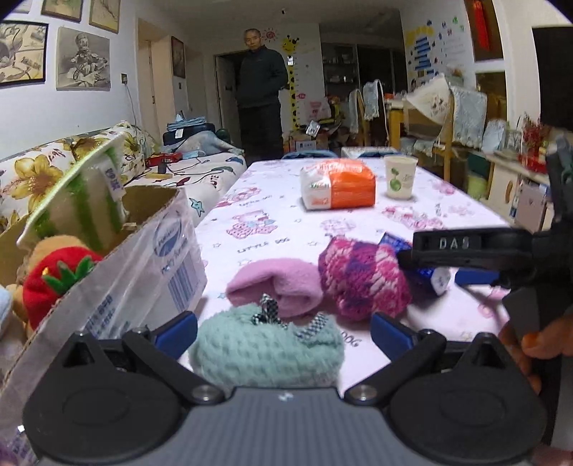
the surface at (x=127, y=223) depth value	22.9 cm.
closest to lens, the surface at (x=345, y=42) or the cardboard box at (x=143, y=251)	The cardboard box at (x=143, y=251).
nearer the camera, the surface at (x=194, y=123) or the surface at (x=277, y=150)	The surface at (x=194, y=123).
